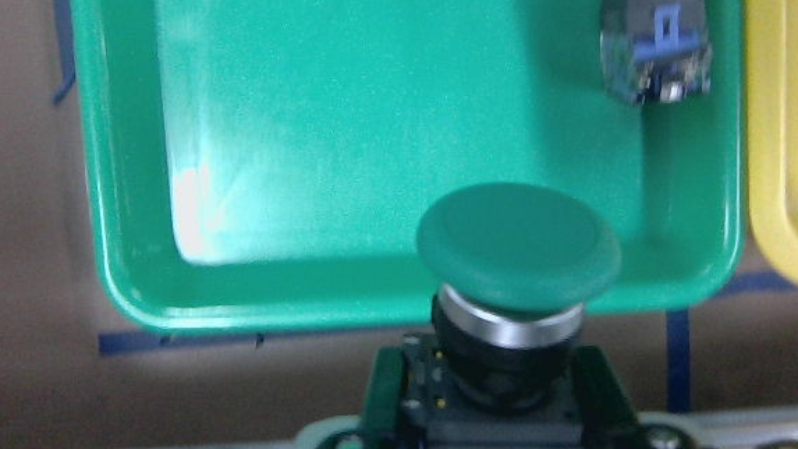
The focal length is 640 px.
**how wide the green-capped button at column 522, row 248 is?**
0.041 m

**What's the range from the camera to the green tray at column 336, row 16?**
0.262 m

